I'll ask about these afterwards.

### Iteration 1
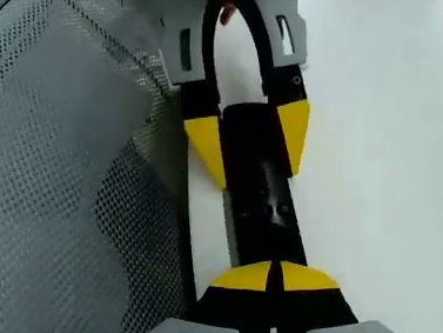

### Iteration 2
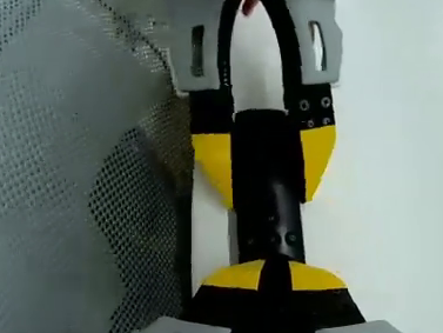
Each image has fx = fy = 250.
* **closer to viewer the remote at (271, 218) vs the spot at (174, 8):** spot at (174, 8)
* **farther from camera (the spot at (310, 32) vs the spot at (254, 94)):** spot at (254, 94)
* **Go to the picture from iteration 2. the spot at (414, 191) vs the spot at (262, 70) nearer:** spot at (414, 191)
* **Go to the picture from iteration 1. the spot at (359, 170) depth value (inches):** 6.2
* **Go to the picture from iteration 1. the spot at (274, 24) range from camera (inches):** 5.0
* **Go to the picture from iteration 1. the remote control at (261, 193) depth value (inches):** 6.0
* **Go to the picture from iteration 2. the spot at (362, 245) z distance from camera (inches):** 5.3
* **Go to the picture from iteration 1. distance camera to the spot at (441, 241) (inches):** 4.6
